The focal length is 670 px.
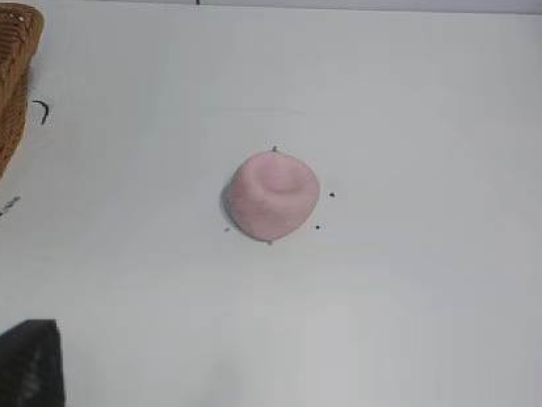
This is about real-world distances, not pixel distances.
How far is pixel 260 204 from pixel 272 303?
0.071m

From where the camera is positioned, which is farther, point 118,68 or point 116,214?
point 118,68

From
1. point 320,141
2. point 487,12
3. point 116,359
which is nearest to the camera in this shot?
point 116,359

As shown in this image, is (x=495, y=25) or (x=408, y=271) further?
(x=495, y=25)

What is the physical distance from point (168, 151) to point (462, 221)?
0.237 m

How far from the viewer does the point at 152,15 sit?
71.0 cm

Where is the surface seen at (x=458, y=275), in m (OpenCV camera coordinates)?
(0.127, 0.049, 0.451)

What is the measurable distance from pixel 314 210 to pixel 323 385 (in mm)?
146

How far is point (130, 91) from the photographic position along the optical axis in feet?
1.999

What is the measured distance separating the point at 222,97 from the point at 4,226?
0.214 meters

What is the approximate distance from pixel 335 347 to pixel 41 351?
315mm

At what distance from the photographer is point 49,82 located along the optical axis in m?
0.619

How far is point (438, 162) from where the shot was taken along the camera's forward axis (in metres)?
0.537

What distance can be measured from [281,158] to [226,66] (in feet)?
0.597

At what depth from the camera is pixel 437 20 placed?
0.705 meters

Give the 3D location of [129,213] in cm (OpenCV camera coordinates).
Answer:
(-10.2, 0.7, 49.6)

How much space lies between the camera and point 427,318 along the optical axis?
1.397ft

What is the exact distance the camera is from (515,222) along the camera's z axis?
487 mm

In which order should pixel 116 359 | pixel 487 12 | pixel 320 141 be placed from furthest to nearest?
pixel 487 12 → pixel 320 141 → pixel 116 359

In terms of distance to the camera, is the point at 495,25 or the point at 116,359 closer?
the point at 116,359

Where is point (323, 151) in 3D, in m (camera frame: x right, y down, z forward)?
(0.043, -0.042, 0.547)

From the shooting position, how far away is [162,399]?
0.388m

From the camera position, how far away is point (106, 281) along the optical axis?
1.477ft
